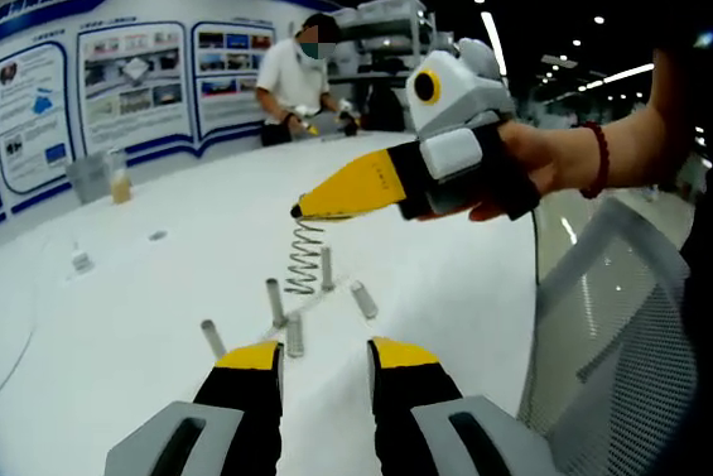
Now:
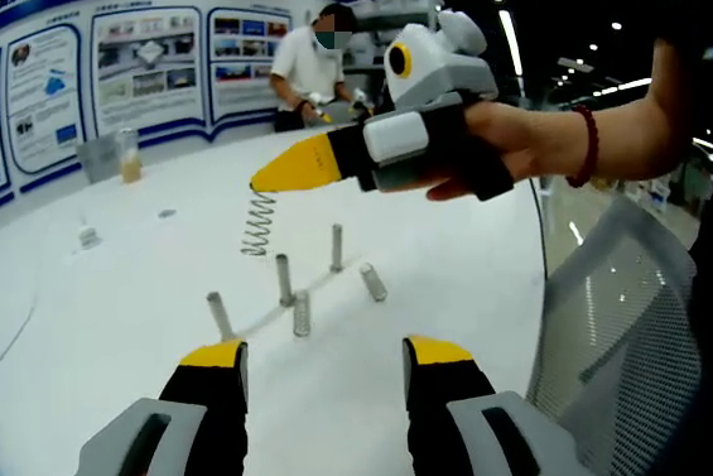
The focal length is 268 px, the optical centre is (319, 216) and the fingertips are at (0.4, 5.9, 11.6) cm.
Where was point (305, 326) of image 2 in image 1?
[298, 347]
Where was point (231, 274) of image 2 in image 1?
[226, 296]
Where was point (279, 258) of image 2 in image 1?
[269, 282]
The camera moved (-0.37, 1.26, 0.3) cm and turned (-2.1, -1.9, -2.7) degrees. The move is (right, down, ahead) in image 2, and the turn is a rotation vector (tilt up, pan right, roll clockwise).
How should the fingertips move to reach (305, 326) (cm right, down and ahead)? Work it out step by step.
Same point in image 1: (298, 347)
Lens distortion: small
With the camera's turn undone = (298, 347) rotated by (2.1, 1.9, 2.7) degrees = (301, 334)
Disparity in y = 334 - 326 = 8 px, too small to triangulate
Depth by eye: about 23.4 cm
Right of the camera: about -1.3 cm
Down from the camera: about 10.2 cm
Offset = (right, down, depth) - fingertips = (-1.3, 10.2, 23.4) - (0.4, 5.9, 11.6) = (-1.7, 4.3, 11.8) cm
Between the fingers? no
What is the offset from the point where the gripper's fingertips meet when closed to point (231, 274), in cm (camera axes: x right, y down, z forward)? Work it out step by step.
Same point in image 1: (226, 296)
Lens distortion: small
With the camera's turn undone = (226, 296) rotated by (2.1, 1.9, 2.7) degrees = (233, 280)
Disparity in y = 280 - 274 = 6 px, too small to triangulate
Depth by eye: about 30.9 cm
Right of the camera: about -10.7 cm
Down from the camera: about 7.1 cm
Offset = (right, down, depth) - fingertips = (-10.7, 7.1, 30.9) - (0.4, 5.9, 11.6) = (-11.1, 1.2, 19.3) cm
Between the fingers? no
